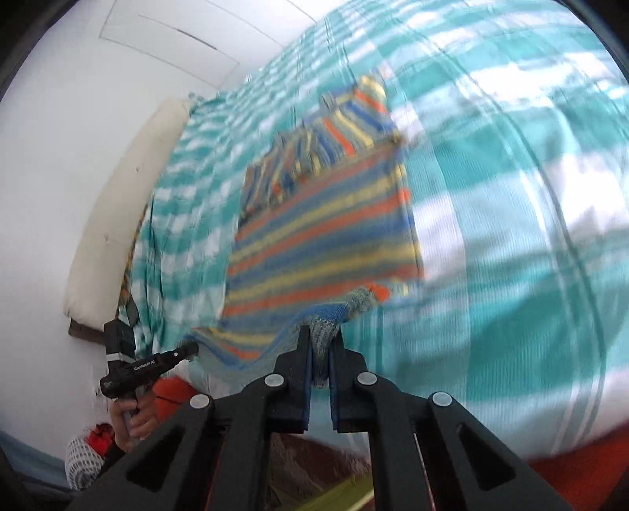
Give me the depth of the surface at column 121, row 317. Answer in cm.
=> It's roughly 72.6 centimeters from the lens.
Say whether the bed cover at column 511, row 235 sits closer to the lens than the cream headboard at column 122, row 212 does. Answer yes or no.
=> yes
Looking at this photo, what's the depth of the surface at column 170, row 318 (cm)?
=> I'd estimate 57.0 centimeters.
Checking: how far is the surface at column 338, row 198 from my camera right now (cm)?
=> About 24.7 centimeters.
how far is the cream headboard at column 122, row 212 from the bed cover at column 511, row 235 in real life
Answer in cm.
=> Around 133.3 centimeters, point to point.
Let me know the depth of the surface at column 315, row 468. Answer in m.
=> It's about 0.591 meters away.
